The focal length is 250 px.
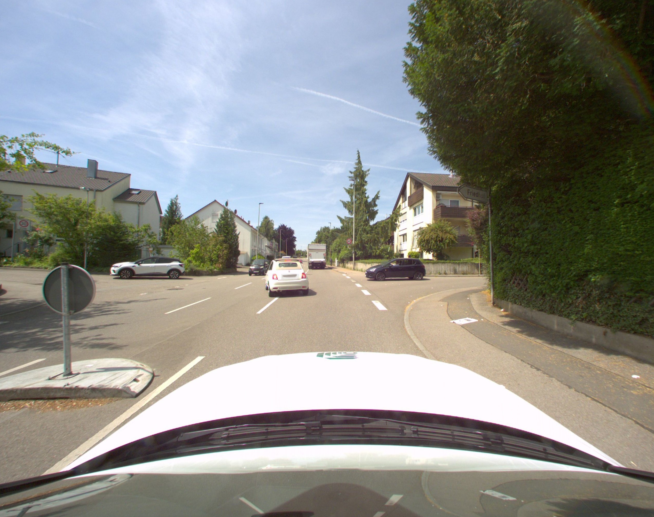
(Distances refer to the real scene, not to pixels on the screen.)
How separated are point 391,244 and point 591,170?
3851 cm

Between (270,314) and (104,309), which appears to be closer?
(270,314)

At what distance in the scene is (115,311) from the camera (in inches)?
304

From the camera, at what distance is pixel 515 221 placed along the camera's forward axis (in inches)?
206

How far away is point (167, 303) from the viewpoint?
8.86 metres

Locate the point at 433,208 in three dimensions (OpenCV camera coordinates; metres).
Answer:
(10.82, -5.05, 25.08)

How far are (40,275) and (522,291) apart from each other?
2486 cm

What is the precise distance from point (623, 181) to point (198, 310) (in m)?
9.34

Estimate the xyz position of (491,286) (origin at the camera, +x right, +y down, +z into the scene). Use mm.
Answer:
(4464, 740, 6669)

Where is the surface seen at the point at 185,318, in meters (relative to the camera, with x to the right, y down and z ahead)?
(-3.73, 1.55, 6.73)

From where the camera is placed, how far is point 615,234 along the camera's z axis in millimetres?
3205

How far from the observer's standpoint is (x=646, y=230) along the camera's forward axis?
2.86 meters

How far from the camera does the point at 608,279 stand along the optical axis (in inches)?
134

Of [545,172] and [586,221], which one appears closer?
[586,221]

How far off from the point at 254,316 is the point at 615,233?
6.94 meters

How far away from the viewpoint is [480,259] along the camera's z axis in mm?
7621

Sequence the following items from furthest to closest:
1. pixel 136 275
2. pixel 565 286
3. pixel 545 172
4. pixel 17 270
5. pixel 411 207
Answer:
pixel 411 207
pixel 17 270
pixel 136 275
pixel 545 172
pixel 565 286

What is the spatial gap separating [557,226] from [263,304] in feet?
25.3

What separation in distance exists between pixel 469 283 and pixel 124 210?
3335 cm

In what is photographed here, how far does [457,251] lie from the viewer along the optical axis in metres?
25.1

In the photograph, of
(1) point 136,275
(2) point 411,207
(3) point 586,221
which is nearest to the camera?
(3) point 586,221

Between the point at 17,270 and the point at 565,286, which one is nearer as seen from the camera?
the point at 565,286

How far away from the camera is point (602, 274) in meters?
3.39
